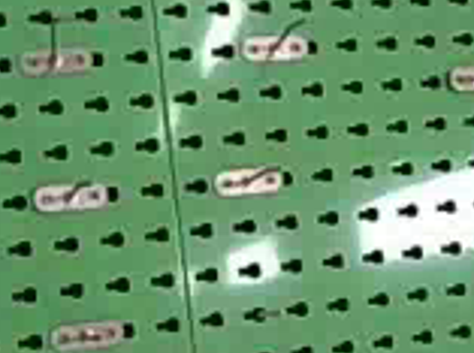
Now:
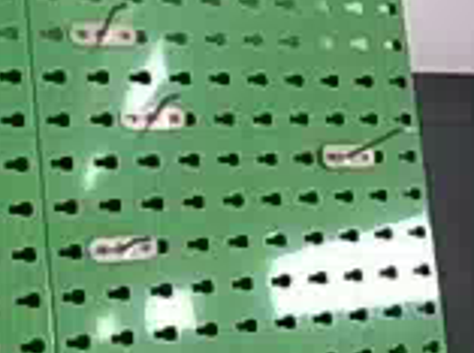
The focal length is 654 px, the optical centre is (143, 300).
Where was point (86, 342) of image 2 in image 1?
[213, 275]
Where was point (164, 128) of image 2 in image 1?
[286, 57]
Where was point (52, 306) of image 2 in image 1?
[181, 240]
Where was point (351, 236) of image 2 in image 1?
out of view
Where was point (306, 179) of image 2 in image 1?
[433, 104]
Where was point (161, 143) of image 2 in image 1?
[283, 73]
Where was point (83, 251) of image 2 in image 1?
[208, 186]
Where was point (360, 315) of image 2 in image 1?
out of view
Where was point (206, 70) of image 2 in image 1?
out of view
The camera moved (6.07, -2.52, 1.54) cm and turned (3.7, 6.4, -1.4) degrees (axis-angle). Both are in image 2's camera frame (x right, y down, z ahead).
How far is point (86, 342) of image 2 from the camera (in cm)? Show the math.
In image 1: (213, 275)
Lens distortion: small
With the camera's turn undone = (213, 275) rotated by (-3.7, -6.4, 1.4) degrees = (140, 318)
Parallax in x = 140 − 86 = 54 px
Pixels from centre = 140 − 143 = -3 px
Depth = (focal length × move right − pixels from centre × move ahead) / parallax = (654 × 6.07 − (-3) × 1.54) / 54 = (3969.78 − (-4.62)) / 54 = 3974.4 / 54 = 73.6 cm
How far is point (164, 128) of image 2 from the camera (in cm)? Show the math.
In image 1: (286, 57)
Lens distortion: small
With the camera's turn undone = (286, 57) rotated by (-3.7, -6.4, 1.4) degrees = (214, 110)
Parallax in x = 214 − 164 = 50 px
Pixels from centre = 214 − 143 = 71 px
Depth = (focal length × move right − pixels from centre × move ahead) / parallax = (654 × 6.07 − 71 × 1.54) / 50 = (3969.78 − 109.34) / 50 = 3860.44 / 50 = 77.2 cm
